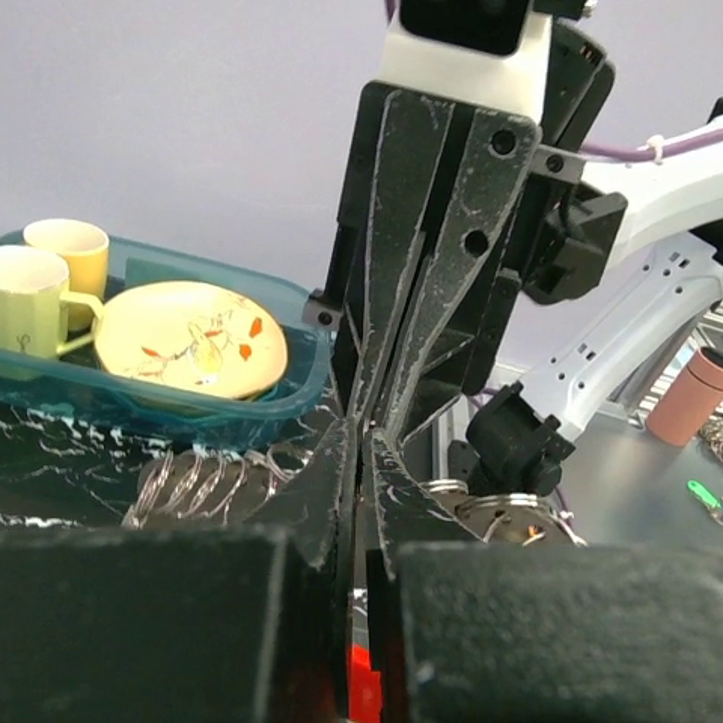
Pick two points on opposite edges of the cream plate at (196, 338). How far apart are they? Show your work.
Real size: about 19.5 cm
Opposite edges: (101, 318), (287, 355)
Size in pixels = sqrt((287 - 101)^2 + (355 - 318)^2) = 190 px
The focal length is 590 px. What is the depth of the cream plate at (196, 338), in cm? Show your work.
Depth = focal length * real size / size in pixels = 590 * 19.5 / 190 = 60.6 cm
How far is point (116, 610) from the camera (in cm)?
3.2
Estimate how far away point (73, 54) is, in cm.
67.9
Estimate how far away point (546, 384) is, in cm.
52.2
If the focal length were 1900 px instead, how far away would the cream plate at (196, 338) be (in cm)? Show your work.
Depth = focal length * real size / size in pixels = 1900 * 19.5 / 190 = 195.0 cm
